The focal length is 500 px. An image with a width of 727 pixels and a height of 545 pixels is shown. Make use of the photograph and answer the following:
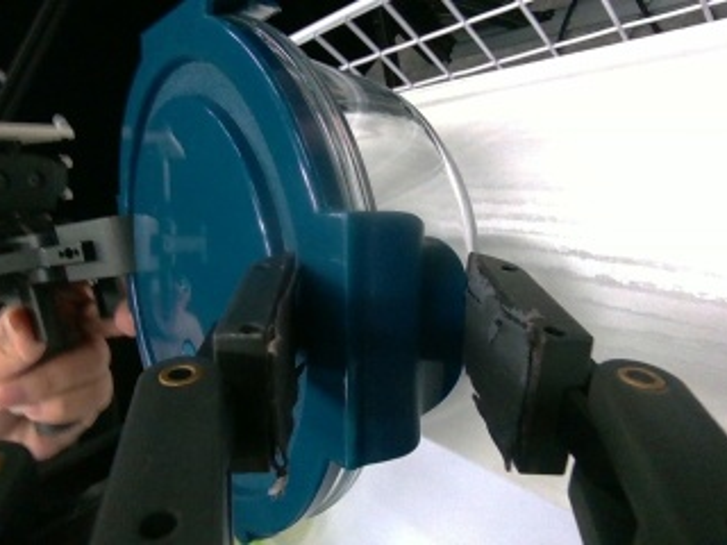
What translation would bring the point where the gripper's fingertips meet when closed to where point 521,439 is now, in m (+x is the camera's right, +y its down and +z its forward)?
(0.022, 0.018, -0.039)

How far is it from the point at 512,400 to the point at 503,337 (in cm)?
1.0

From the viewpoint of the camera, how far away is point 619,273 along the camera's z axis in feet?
1.10

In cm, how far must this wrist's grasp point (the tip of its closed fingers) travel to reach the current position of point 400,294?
2.6

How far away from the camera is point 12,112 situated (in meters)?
0.91

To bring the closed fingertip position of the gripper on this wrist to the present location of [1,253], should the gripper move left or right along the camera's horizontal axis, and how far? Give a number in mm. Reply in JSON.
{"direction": "left", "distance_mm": 157}

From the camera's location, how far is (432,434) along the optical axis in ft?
1.31

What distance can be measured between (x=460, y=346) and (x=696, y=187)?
1.029ft

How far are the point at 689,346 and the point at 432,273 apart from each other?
26.2cm

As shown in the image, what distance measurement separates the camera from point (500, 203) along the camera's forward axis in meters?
0.44

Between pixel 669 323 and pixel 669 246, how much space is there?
5.2 cm

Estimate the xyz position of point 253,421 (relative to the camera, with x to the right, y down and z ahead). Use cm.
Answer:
(-1.5, 2.0, 6.5)

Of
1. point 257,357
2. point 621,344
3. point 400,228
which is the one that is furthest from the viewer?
point 621,344

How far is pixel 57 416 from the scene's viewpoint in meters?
0.25

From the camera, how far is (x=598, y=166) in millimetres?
391

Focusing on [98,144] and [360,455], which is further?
[98,144]

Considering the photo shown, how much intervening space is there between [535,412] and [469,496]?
0.33 meters

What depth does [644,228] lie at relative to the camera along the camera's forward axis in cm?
34.1

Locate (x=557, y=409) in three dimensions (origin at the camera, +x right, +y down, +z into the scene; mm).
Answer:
(28, 20, 72)

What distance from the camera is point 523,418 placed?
7.3cm

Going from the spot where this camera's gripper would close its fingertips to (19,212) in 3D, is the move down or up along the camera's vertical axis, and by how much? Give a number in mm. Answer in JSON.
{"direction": "up", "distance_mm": 39}

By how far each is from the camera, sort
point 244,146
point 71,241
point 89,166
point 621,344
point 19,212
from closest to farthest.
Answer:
point 244,146, point 71,241, point 19,212, point 621,344, point 89,166

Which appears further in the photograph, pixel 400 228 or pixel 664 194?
pixel 664 194

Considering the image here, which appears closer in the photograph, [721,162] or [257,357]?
[257,357]

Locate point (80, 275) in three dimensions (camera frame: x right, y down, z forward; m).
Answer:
(-0.118, 0.001, 0.198)

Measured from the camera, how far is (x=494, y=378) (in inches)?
3.30

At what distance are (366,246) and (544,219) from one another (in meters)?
0.35
